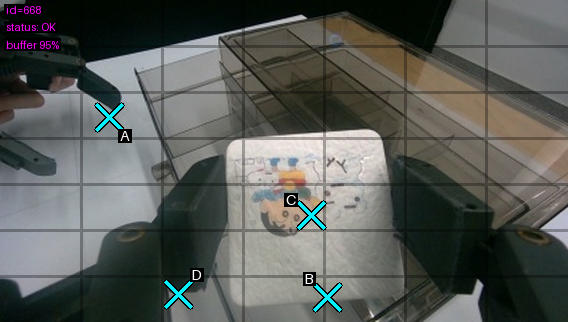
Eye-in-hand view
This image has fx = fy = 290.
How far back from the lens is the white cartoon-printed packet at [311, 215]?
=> 86 mm.
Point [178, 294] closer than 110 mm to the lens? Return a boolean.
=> False
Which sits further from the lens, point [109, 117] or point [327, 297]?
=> Point [109, 117].
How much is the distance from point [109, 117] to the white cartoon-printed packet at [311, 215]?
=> 329 mm.
